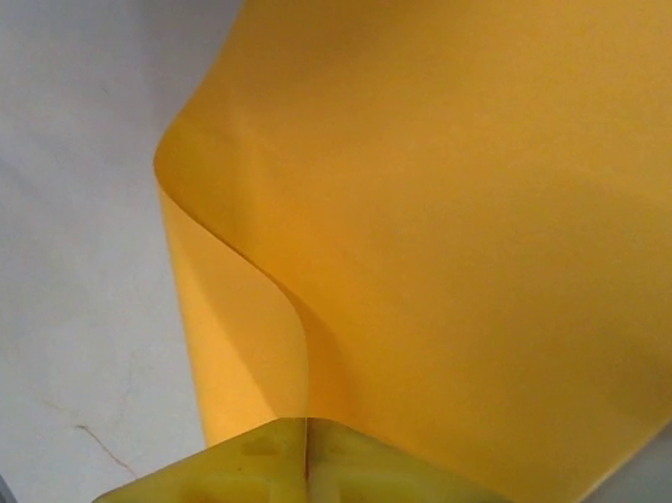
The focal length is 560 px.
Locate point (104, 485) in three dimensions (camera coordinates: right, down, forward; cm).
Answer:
(-7.1, 7.2, 16.7)

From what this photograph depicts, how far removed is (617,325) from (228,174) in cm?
7.4

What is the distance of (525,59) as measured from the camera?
0.265 feet

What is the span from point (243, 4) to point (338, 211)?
0.047 metres

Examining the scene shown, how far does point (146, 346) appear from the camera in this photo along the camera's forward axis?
145 mm

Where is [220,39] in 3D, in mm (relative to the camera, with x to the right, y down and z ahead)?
(-24, -45, 115)

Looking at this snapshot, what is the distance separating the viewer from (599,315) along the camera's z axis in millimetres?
79

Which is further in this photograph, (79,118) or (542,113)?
(79,118)

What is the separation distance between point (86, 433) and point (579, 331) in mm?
150

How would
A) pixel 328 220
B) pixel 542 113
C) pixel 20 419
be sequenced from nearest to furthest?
pixel 542 113, pixel 328 220, pixel 20 419

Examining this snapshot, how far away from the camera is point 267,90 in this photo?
0.354 feet

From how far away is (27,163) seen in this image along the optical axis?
0.565ft

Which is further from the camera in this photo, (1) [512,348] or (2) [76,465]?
(2) [76,465]

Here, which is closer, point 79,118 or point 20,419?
point 79,118

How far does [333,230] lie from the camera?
3.99 inches

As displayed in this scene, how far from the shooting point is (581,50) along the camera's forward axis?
0.076 metres

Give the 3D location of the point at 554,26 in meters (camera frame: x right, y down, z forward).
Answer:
(0.030, -0.031, 0.078)

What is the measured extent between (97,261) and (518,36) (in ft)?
0.404

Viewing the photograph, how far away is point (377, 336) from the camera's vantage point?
0.327ft

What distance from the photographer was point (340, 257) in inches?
3.99

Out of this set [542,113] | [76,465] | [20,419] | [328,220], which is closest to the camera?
[542,113]

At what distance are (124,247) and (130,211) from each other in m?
0.010
